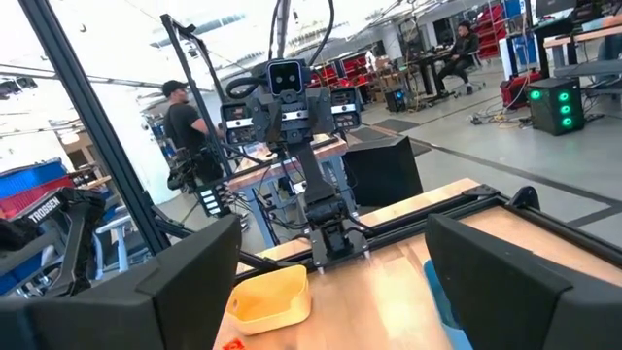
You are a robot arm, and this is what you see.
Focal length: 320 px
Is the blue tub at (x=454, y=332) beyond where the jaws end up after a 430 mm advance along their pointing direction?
no
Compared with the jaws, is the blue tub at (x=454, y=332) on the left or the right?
right
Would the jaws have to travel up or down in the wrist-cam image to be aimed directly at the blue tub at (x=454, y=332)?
down
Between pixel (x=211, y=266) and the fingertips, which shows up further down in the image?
pixel (x=211, y=266)
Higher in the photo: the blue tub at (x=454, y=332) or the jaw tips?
the jaw tips
